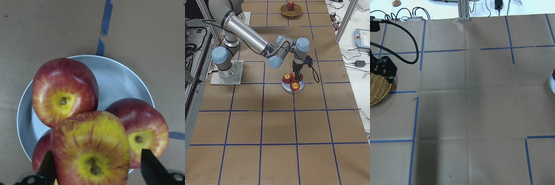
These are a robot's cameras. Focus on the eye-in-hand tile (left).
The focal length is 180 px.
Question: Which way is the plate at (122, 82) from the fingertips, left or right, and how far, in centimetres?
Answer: Right: 3.8cm.

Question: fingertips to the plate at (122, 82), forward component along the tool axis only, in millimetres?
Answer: 85mm.

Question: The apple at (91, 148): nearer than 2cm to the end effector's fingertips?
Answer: No.

